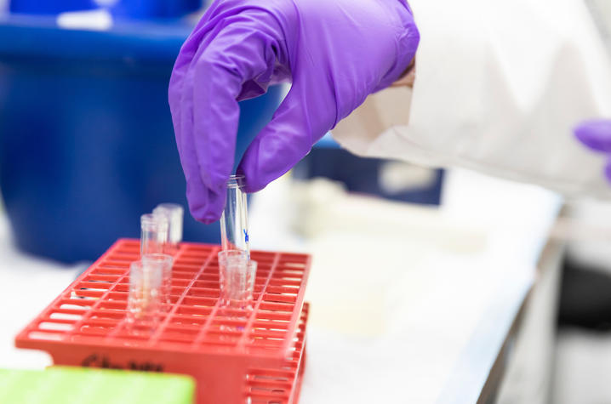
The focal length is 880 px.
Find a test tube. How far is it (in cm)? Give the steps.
Pixel: (235, 217)
Edges: (235, 175), (235, 249)
Size in the image = 249 - 175 = 74 px
Physical size ≈ 3.6 cm
Distance from the camera = focal length × physical size / size in the image = 880 × 3.6 / 74 = 42.8 cm
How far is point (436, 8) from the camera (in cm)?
48.1
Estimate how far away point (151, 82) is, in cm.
52.7
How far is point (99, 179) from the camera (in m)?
0.55
